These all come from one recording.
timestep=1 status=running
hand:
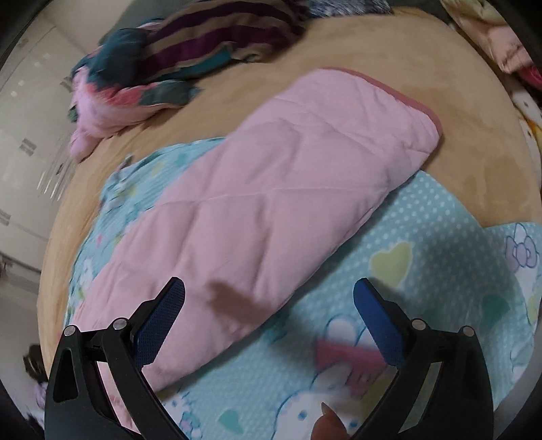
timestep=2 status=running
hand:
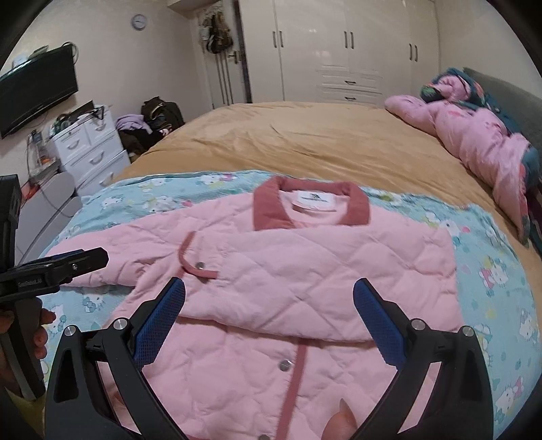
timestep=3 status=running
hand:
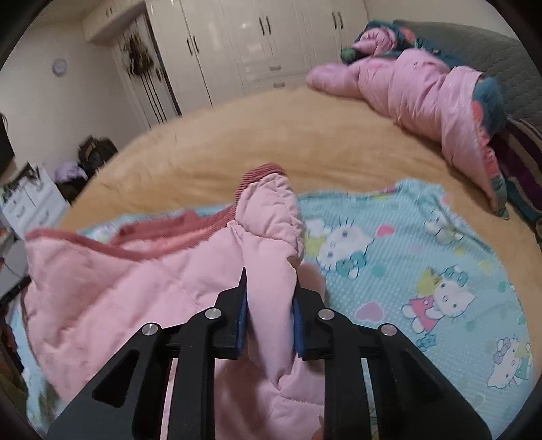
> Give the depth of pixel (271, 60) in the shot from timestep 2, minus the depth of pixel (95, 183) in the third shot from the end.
1418 millimetres.
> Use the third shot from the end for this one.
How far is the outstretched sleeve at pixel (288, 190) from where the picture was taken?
127 millimetres.
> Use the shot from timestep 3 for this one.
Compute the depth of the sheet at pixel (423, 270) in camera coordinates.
218 millimetres.
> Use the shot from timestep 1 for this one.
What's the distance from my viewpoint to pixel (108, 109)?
274 millimetres.
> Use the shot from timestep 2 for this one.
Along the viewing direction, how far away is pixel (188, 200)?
493 millimetres.
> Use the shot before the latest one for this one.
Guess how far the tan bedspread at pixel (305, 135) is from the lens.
785 millimetres.
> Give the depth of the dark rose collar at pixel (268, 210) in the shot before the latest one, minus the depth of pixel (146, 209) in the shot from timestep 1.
140 millimetres.
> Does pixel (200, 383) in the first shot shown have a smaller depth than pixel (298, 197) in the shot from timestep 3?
Yes.
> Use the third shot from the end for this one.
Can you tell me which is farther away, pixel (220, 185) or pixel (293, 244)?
Pixel (220, 185).
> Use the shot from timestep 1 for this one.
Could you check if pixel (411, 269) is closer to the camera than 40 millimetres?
No.
